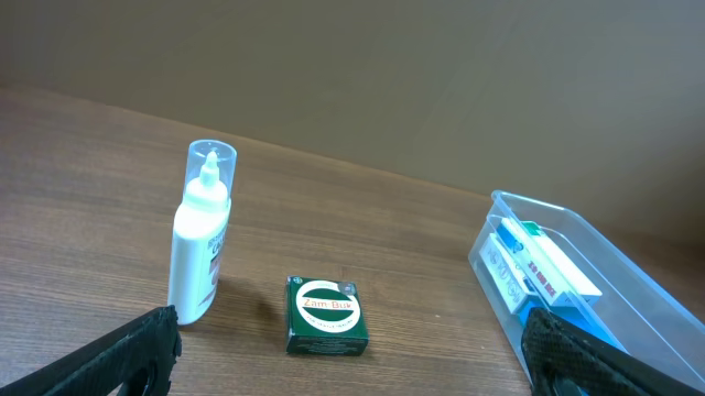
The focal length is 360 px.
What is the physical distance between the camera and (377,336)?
0.322m

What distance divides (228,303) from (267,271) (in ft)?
0.177

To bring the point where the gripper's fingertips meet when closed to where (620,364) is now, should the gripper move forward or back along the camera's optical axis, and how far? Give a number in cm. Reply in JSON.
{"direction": "back", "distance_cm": 3.1}

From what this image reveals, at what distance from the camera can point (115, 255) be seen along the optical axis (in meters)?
0.310

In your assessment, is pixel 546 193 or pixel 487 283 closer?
pixel 487 283

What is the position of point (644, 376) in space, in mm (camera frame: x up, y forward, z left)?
(-30, 60, -50)

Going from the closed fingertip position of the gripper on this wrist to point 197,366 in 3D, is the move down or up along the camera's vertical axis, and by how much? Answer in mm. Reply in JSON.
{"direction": "down", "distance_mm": 84}

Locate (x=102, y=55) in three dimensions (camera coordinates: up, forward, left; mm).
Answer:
(213, 523, 372)

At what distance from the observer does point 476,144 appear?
638mm

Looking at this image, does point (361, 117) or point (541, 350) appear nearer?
point (541, 350)

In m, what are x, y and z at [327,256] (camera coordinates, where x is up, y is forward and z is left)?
(-0.064, 0.396, 0.029)

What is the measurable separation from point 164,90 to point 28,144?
19.8 centimetres

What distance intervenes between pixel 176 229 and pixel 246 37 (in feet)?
1.293

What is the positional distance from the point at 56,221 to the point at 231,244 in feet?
0.509

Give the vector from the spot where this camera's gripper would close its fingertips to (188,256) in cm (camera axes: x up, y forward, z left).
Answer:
(-0.4, 13.9, 10.8)

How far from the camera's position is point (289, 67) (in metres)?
0.551

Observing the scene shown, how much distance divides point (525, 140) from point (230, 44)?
519mm

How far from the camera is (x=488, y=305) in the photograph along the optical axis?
40.8cm

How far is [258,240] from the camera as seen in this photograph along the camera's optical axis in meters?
0.385

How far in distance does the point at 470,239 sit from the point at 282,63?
1.281ft

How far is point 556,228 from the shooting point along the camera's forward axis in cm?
47.8

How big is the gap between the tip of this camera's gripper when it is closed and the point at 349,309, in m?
0.215

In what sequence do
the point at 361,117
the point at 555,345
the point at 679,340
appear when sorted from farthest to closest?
the point at 361,117 > the point at 679,340 > the point at 555,345

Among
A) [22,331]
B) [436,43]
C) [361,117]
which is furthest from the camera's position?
[361,117]

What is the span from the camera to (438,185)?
670mm

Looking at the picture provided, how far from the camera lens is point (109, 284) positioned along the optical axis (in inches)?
11.18

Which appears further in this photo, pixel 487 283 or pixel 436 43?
pixel 436 43
